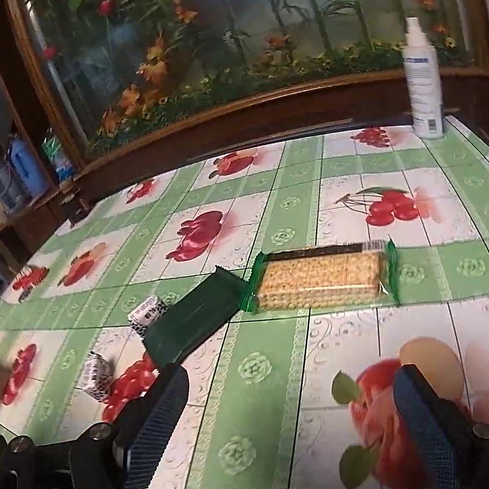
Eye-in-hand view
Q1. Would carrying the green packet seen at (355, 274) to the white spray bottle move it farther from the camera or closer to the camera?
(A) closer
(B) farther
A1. (B)

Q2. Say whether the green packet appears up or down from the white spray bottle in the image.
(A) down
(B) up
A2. (A)

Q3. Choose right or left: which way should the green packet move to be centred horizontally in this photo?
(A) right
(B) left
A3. (B)

